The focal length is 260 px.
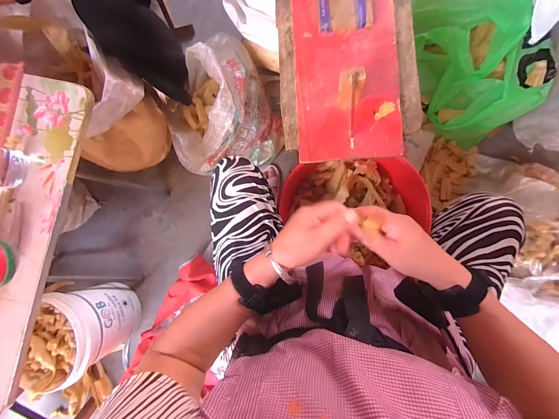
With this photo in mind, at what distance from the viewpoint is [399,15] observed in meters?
0.437

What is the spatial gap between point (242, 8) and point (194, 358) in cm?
78.2

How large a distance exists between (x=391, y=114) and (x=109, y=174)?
38.06 inches

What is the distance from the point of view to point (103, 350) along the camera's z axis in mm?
846

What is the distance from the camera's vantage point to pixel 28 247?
1.604 ft

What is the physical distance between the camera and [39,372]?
79.4 centimetres

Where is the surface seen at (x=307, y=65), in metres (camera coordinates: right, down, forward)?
(0.049, -0.253, 0.451)

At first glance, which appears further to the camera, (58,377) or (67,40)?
(58,377)

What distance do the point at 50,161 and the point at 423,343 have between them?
69.1 cm

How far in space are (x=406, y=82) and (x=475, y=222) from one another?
25.8 centimetres

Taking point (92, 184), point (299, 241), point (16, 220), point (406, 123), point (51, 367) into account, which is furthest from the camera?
point (92, 184)

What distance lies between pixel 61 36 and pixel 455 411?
3.506 feet

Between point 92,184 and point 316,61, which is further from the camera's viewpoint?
point 92,184

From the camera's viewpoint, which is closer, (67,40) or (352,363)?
(352,363)

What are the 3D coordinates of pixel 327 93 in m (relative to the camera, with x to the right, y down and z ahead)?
(0.082, -0.198, 0.440)

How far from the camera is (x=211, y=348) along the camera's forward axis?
32.3 cm

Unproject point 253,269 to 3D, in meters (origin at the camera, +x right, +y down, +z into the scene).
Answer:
(-0.033, 0.073, 0.317)

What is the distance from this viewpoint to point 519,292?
618mm

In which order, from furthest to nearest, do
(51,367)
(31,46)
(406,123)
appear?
(51,367) → (31,46) → (406,123)

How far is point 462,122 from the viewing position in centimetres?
69.5

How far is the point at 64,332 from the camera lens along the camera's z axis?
0.813 meters

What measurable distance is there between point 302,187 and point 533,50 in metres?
0.662

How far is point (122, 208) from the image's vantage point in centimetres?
105.7
